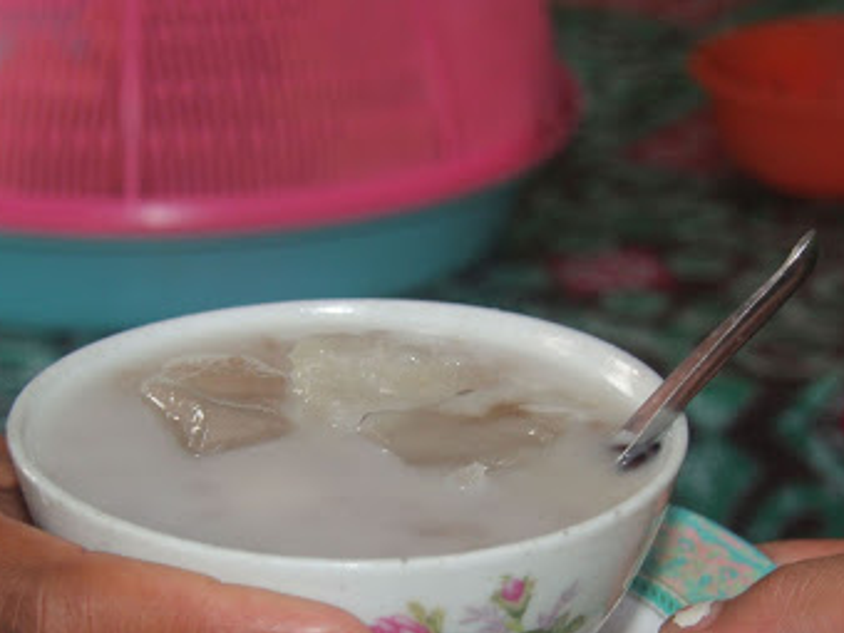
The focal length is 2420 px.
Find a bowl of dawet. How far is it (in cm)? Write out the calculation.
Pixel: (366, 475)
Edges: (13, 410), (654, 529)
Span in the image = sqrt((654 - 13)^2 + (529 - 410)^2) = 652 px
Real span ≈ 11.7 cm
Distance = focal length * real span / span in the image = 2420 * 11.7 / 652 = 43.4 cm
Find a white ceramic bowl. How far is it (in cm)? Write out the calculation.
Pixel: (415, 584)
Edges: (18, 400), (624, 589)
Span in the image = sqrt((624 - 18)^2 + (589 - 400)^2) = 635 px
Real span ≈ 10.9 cm
Distance = focal length * real span / span in the image = 2420 * 10.9 / 635 = 41.5 cm
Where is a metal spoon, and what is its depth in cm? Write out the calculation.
Pixel: (708, 358)
Edges: (616, 465), (812, 232)
Span in the image = sqrt((812 - 616)^2 + (465 - 232)^2) = 304 px
Real span ≈ 5.5 cm
Distance = focal length * real span / span in the image = 2420 * 5.5 / 304 = 43.8 cm
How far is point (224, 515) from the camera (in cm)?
42.4
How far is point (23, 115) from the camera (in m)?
0.697
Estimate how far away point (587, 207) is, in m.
0.867
